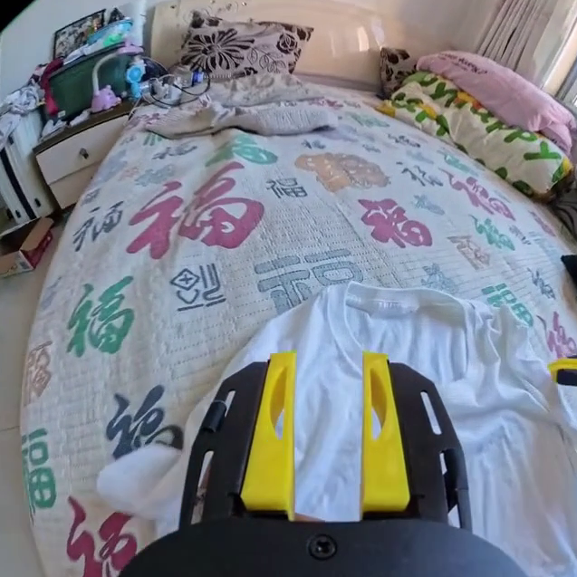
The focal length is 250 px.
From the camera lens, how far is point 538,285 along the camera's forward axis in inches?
13.52

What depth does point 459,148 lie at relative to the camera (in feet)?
2.774

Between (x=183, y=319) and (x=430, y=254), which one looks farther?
(x=430, y=254)

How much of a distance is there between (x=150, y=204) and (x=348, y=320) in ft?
1.231

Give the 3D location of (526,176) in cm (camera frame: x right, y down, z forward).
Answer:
(86.8, -50.5, 66.2)

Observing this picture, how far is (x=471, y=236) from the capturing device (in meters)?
0.400

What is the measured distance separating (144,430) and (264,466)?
194 mm

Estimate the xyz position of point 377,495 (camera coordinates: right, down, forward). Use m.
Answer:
(0.022, 0.053, 0.048)

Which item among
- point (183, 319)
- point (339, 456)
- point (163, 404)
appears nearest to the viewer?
point (339, 456)

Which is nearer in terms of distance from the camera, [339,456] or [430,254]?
[339,456]

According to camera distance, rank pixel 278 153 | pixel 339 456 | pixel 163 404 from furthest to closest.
pixel 278 153, pixel 163 404, pixel 339 456

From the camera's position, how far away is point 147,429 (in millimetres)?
189

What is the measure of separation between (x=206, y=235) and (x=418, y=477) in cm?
34.2

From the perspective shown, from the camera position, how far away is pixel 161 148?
1.913 ft

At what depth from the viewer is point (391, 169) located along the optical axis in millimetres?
535

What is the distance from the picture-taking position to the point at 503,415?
0.189m

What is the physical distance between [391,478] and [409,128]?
1.161m

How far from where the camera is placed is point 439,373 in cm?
22.6

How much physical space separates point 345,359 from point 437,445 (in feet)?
0.576

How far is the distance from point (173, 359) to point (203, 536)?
0.702 feet

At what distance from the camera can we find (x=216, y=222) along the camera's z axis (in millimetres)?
350

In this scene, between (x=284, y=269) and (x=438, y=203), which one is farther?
(x=438, y=203)

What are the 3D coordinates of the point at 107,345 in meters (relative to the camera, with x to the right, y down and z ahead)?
(-0.203, 0.051, 0.240)
